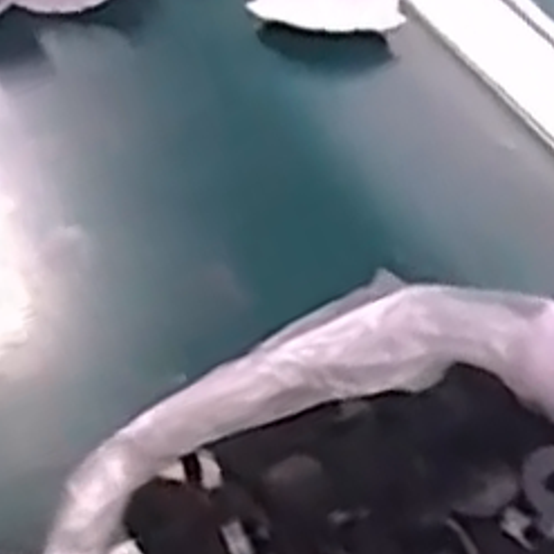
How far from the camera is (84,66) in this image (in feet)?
2.006

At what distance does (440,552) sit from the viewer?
1.242 feet

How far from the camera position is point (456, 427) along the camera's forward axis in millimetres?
398

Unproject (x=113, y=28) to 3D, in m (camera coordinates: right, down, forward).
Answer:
(-0.076, -0.116, 0.614)

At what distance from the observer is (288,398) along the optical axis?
38.2 centimetres

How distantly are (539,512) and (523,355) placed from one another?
4.6cm

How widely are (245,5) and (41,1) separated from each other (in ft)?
0.311

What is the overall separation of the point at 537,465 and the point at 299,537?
0.232ft

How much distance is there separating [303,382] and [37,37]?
0.289m

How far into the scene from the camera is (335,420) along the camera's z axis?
1.306ft

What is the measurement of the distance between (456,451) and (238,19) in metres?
0.284

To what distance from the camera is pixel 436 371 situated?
0.388 metres

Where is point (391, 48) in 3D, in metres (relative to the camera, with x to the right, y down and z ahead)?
(0.052, -0.104, 0.604)

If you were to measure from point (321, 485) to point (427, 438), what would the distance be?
0.035 meters

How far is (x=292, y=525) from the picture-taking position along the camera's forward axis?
37.8cm

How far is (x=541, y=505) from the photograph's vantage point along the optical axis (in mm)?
387

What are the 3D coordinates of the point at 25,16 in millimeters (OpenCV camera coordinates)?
(-116, -120, 606)

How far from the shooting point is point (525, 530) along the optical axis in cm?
38.6
